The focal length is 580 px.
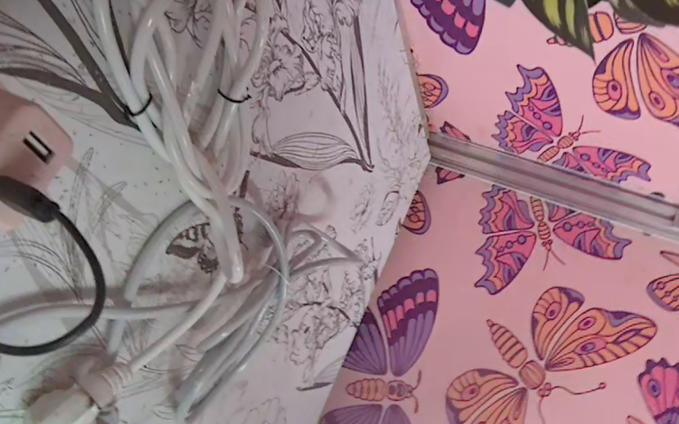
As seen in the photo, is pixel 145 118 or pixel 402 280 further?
pixel 402 280

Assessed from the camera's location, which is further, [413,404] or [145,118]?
[413,404]

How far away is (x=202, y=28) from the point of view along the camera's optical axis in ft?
1.235

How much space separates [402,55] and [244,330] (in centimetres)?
36.1

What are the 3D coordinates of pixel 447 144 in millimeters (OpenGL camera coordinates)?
(162, 91, -855)

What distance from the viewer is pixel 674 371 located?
0.661 metres

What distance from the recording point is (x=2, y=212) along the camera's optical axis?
0.743 ft

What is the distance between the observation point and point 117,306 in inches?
15.03

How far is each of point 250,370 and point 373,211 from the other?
9.61 inches

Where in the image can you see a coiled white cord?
[191, 129]

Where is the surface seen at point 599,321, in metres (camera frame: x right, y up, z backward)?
(0.346, -0.136, -0.716)

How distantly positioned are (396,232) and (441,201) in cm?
9.7

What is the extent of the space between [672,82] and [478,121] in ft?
0.906

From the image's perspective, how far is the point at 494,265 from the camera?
79.3 cm

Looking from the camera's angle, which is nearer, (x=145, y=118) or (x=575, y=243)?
(x=145, y=118)

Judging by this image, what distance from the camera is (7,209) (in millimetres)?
227

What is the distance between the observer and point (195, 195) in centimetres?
40.2

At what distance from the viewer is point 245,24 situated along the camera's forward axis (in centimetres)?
43.1
